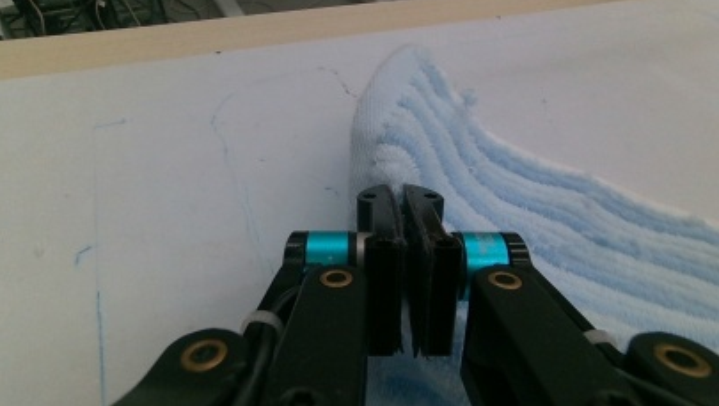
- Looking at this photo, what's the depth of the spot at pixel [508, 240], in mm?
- Roughly 85 millimetres from the viewpoint.
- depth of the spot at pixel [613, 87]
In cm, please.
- 24.0 centimetres, roughly.
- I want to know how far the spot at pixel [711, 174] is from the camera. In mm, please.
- 198 millimetres or so.
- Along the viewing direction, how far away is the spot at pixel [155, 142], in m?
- 0.173 metres, roughly.
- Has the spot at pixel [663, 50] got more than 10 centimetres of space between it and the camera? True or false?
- True.
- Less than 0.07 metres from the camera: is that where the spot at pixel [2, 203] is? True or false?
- False.
